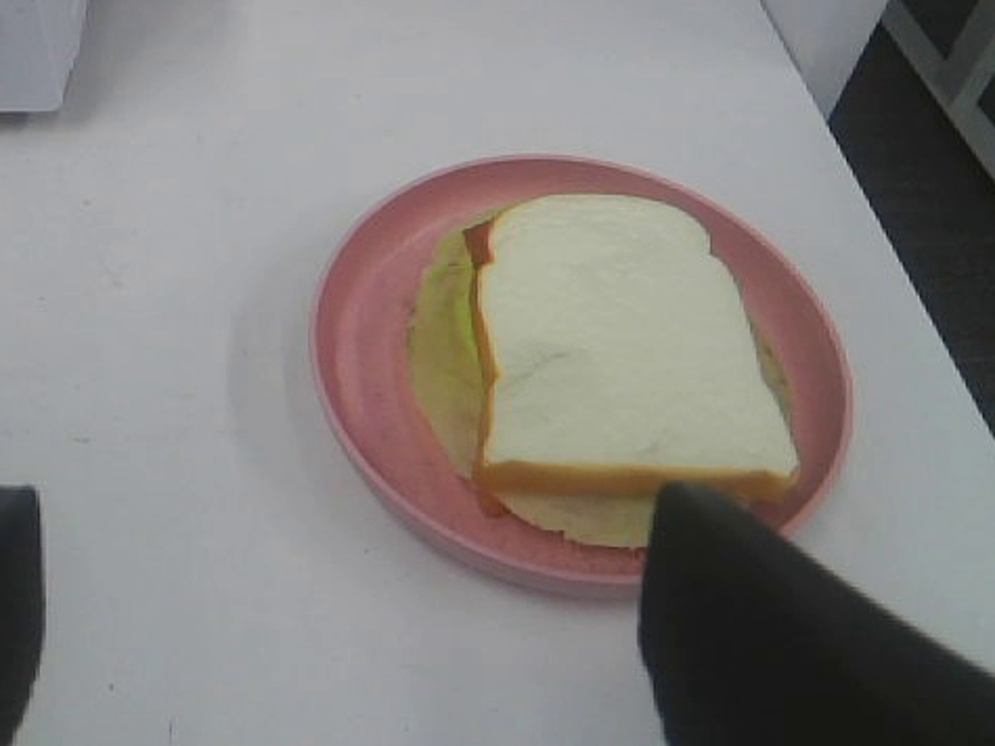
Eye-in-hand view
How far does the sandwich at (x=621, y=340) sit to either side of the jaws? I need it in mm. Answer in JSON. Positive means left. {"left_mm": -106}
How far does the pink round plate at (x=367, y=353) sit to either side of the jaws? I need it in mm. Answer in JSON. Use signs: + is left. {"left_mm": -14}
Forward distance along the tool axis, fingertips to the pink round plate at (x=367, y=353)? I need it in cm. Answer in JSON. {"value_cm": 29.3}
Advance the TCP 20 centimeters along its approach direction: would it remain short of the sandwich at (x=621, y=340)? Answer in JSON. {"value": true}
